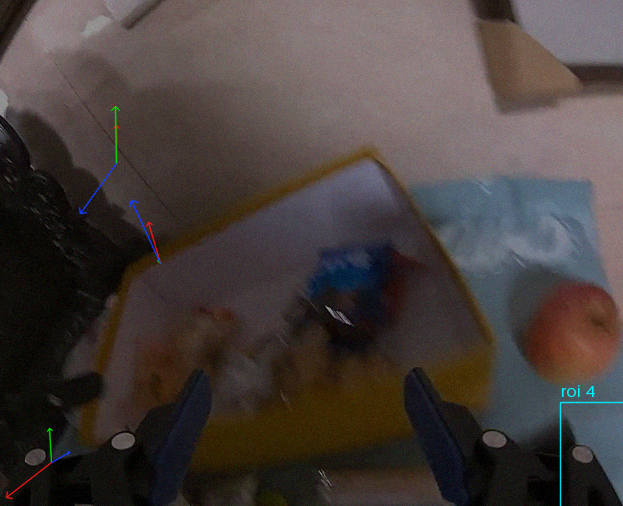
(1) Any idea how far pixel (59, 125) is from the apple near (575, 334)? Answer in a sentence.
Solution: I'd say 64.0 centimeters.
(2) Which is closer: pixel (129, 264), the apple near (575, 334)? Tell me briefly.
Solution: Looks like the apple near (575, 334).
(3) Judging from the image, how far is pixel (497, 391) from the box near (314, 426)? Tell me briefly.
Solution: 15.0 centimeters
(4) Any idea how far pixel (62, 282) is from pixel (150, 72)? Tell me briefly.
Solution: Straight line: 38.5 centimeters.
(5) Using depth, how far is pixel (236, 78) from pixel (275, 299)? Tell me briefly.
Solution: About 26.0 centimeters apart.
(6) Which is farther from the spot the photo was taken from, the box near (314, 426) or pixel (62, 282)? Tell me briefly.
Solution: Pixel (62, 282), by depth.
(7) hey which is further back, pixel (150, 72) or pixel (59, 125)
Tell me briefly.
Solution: Farther: pixel (59, 125)
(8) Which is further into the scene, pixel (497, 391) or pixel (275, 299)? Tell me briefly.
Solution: Farther: pixel (275, 299)
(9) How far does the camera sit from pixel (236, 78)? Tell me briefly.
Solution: Roughly 32.8 centimeters from the viewpoint.
